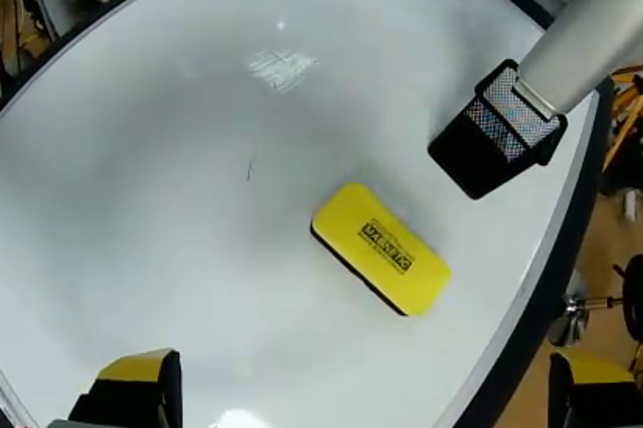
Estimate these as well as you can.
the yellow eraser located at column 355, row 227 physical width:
5.0 centimetres
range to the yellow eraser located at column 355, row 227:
24.3 centimetres
